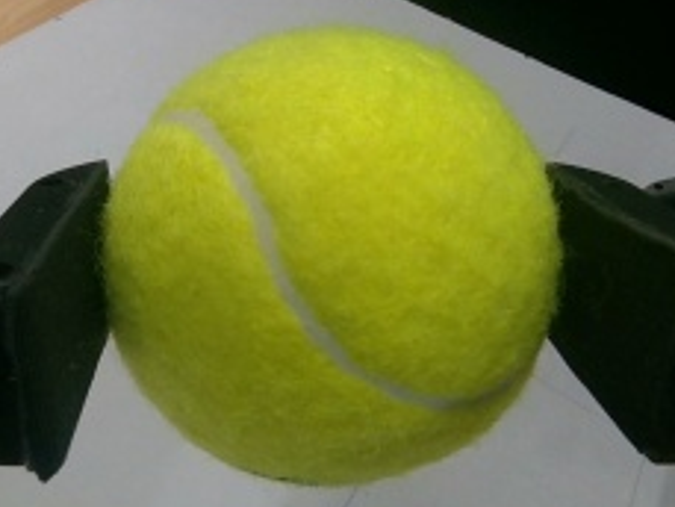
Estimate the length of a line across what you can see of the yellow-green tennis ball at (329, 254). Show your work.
Physical span: about 6.7 cm
Edges: (104, 254), (558, 254)
Span in pixels = 558 - 104 = 454 px
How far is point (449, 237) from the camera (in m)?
0.081
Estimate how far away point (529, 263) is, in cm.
8.8
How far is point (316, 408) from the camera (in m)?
0.084
